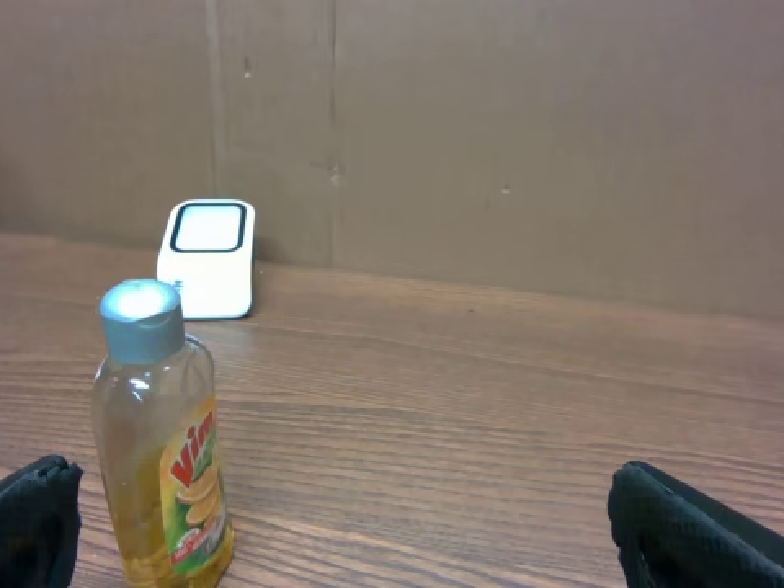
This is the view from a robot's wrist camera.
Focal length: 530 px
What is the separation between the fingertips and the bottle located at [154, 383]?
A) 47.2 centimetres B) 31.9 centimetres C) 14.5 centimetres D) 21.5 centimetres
C)
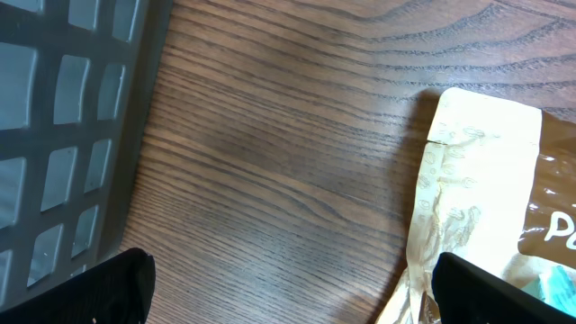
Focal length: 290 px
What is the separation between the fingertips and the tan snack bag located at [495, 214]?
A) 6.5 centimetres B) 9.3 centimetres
B)
